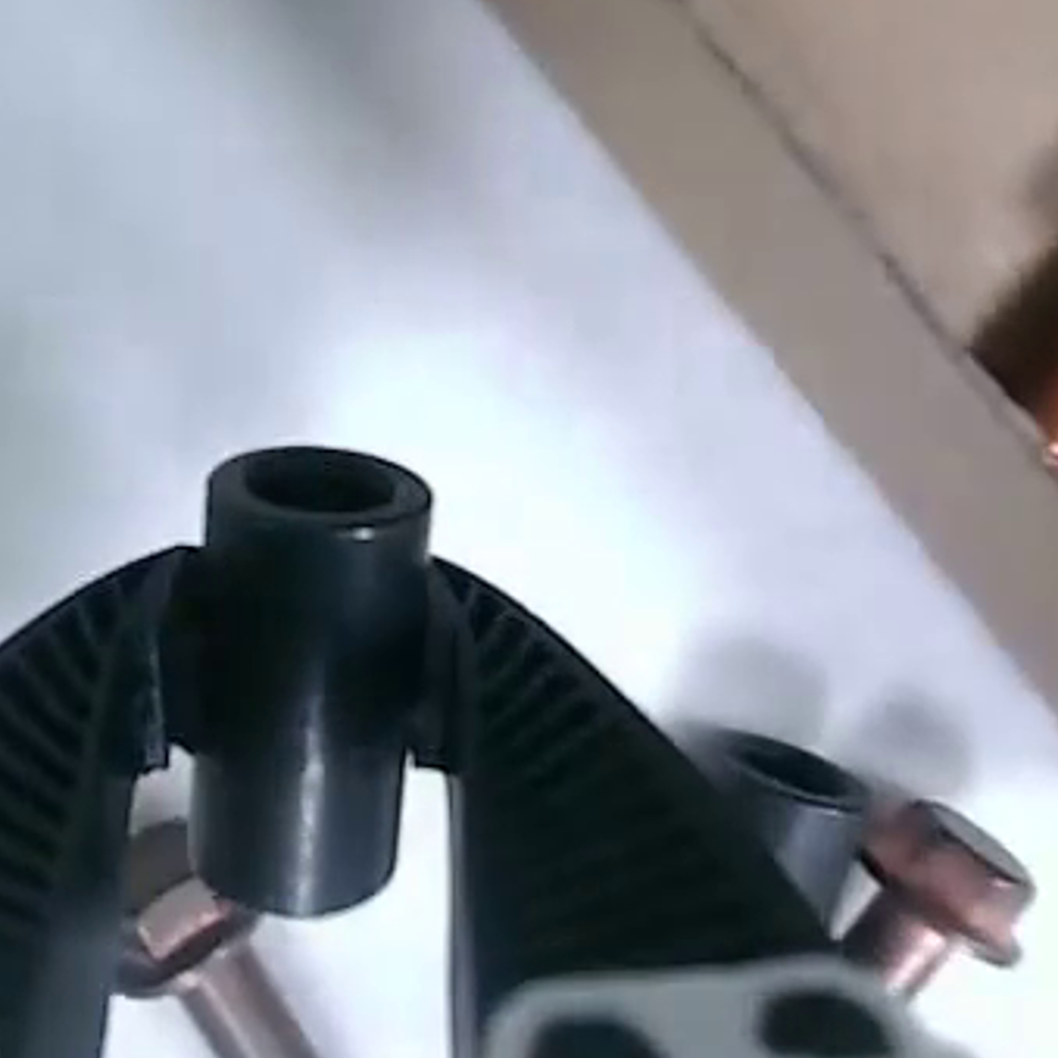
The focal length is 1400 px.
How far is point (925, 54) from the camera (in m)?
0.150
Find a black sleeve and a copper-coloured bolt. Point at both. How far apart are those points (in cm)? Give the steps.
Black sleeve: at (316, 725), depth ~ 12.1 cm
Copper-coloured bolt: at (216, 975), depth ~ 15.9 cm
Offset in the image plane ~ 3.9 cm
Depth offset = 15.9 - 12.1 = 3.8 cm
Distance = sqrt(offset in the image plane**2 + depth offset**2) = sqrt(3.9**2 + 3.8**2) = 5.4 cm
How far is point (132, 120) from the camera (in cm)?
14.6
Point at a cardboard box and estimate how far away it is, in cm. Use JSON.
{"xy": [638, 57], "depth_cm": 11.6}
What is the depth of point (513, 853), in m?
0.093
